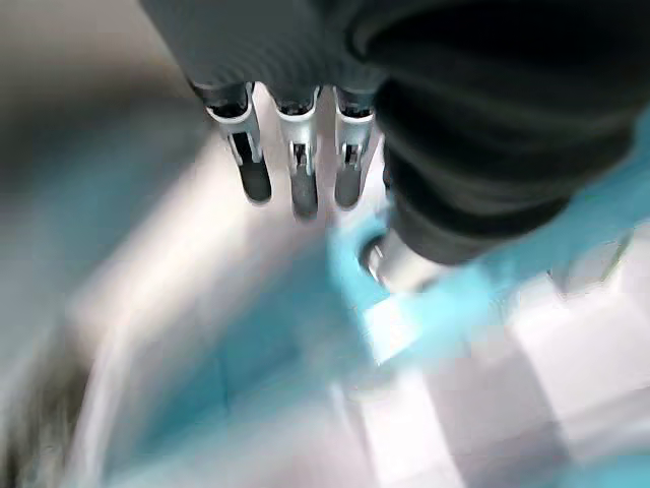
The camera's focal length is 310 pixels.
> How far is the surface at column 637, row 442 from where the picture was taken? Answer in inches.
12.1 inches
> How far is the surface at column 616, row 281 from where the picture was taken? Answer in inches.
14.9 inches
> Let me check the distance from the surface at column 637, row 442 to the surface at column 616, row 281. Answer in inches.
7.0 inches
